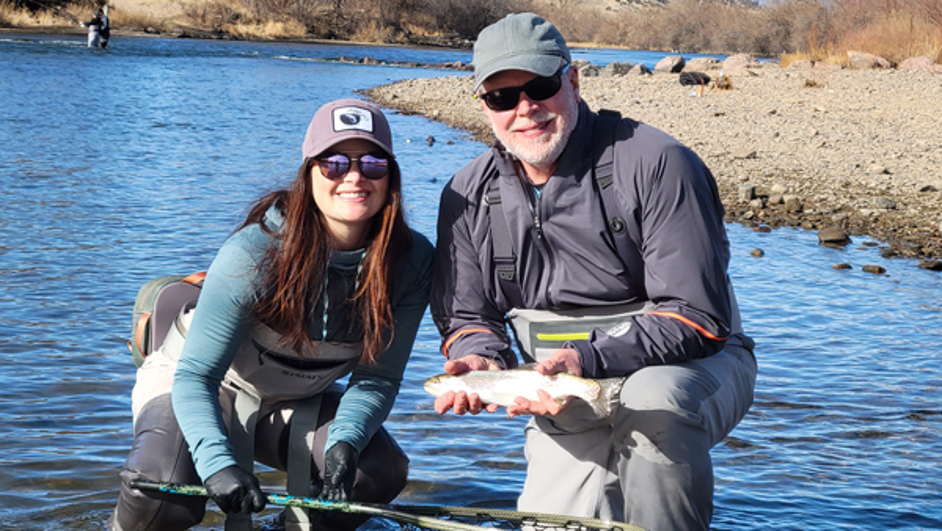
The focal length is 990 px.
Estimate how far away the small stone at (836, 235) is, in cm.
1033.6
